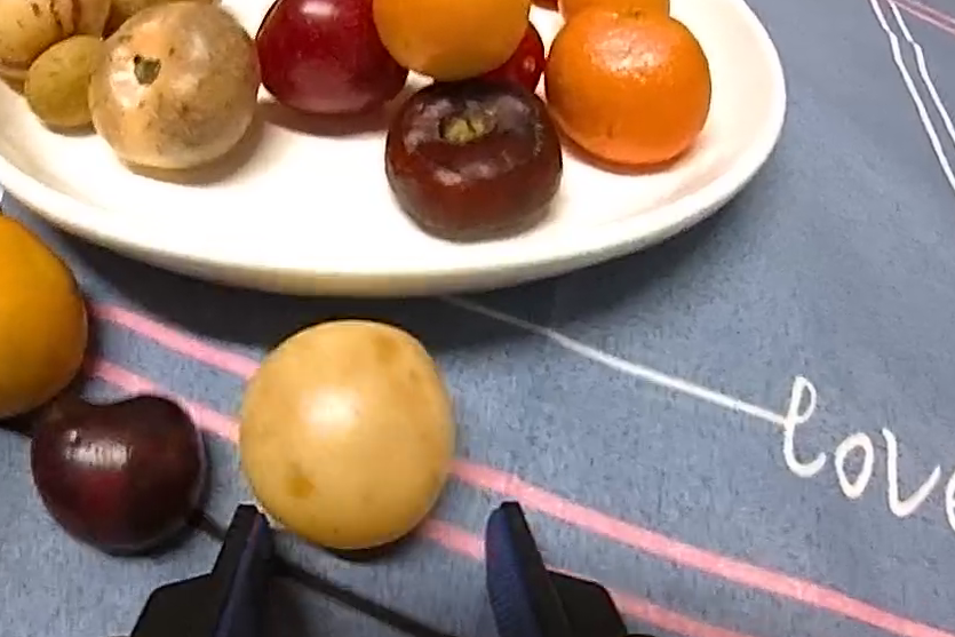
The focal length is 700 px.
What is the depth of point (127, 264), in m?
0.163
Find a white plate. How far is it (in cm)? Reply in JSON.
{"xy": [309, 216], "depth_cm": 16.6}
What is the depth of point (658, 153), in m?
0.164
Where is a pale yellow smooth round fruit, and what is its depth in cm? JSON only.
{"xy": [347, 412], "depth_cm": 10.4}
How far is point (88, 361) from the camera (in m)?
0.148
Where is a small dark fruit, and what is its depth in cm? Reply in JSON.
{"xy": [475, 149], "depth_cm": 15.0}
